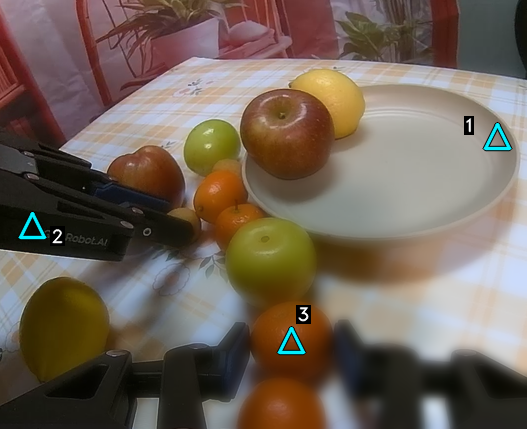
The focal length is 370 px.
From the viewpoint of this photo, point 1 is two hundred twenty-five millimetres away.
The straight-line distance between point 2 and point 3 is one hundred twelve millimetres.
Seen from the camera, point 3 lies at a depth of one hundred thirty millimetres.
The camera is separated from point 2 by one hundred twenty-eight millimetres.
